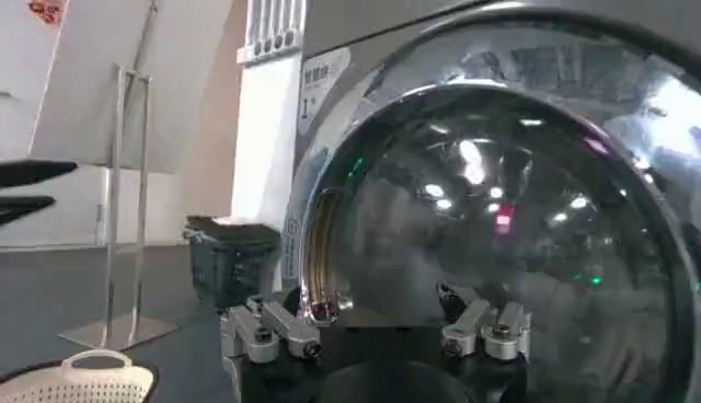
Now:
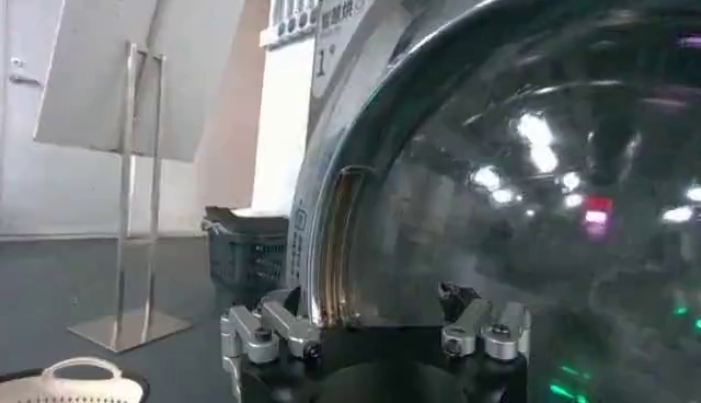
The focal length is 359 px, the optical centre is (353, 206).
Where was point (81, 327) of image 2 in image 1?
[71, 333]
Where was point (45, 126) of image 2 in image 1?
[39, 142]
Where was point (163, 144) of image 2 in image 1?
[149, 158]
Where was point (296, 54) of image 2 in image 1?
[271, 73]
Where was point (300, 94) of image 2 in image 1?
[277, 110]
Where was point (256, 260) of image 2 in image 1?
[237, 265]
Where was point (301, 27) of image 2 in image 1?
[277, 49]
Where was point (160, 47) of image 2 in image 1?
[147, 68]
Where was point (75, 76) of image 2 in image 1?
[68, 97]
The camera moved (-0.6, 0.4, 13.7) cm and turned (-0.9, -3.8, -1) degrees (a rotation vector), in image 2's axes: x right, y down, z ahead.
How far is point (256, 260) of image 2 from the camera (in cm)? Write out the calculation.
Match in image 1: (237, 265)
Lens distortion: small
Without the rotation = (237, 265) rotated by (0.9, 3.8, 1) degrees = (262, 256)
Shift in x = 262 - 256 = 6 px, too small to triangulate
Depth: about 159.5 cm
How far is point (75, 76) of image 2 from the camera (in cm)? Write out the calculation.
Match in image 1: (68, 97)
Lens distortion: small
Without the rotation = (68, 97) rotated by (0.9, 3.8, 1) degrees = (106, 92)
Shift in x = 106 - 75 = 31 px
Pixels from centre = 106 - 353 = -247 px
Depth = (focal length * move right - pixels from centre * move ahead) / shift = (359 * (-0.6) - (-247) * 13.7) / 31 = (-215.4 - (-3383.9)) / 31 = 3168.5 / 31 = 102.2 cm
